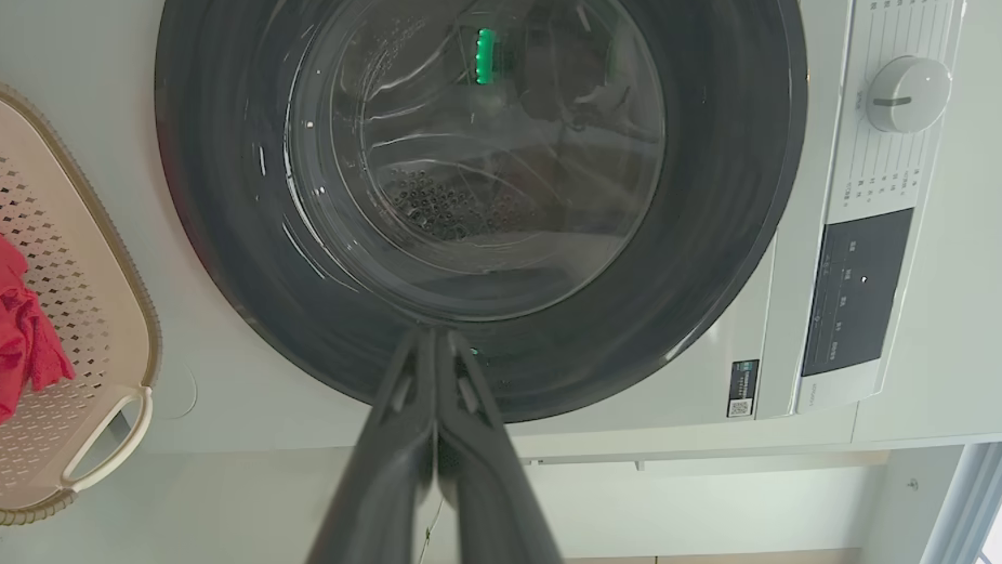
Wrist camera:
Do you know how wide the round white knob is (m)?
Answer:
It measures about 0.052 metres.
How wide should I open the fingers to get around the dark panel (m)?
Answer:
It measures about 0.061 metres.
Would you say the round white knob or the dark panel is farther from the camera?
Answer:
I'd go with the dark panel.
